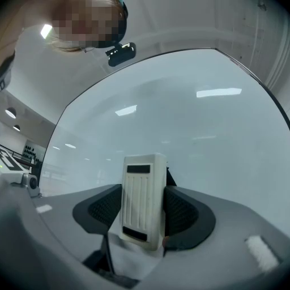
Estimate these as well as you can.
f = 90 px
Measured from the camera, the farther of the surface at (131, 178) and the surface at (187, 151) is the surface at (187, 151).
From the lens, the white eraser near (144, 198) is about 8.3 cm away.
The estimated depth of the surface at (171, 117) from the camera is 18.4 cm.
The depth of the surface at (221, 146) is 12.5 cm.
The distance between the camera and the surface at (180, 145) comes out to 15.6 cm.
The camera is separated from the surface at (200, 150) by 14.0 cm.
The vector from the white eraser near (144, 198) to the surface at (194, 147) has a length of 12.3 cm.
